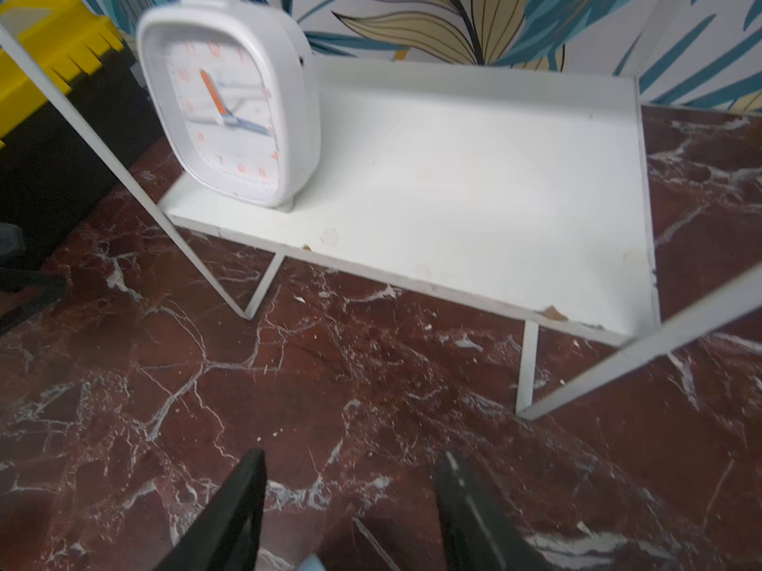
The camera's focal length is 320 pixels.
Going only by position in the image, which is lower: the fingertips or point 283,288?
the fingertips
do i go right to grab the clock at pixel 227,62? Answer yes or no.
no
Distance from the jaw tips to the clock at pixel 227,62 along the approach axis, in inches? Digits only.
4.9
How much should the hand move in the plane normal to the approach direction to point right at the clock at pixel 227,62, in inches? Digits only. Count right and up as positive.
-2.4, 4.2
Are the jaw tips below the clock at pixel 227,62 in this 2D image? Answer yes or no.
yes
